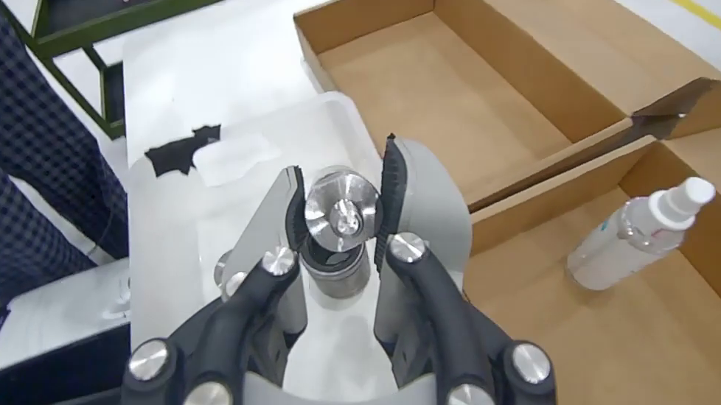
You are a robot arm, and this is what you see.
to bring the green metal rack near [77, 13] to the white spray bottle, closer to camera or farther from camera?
closer
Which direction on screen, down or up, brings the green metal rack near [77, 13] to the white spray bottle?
down
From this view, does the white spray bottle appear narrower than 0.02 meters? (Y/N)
N
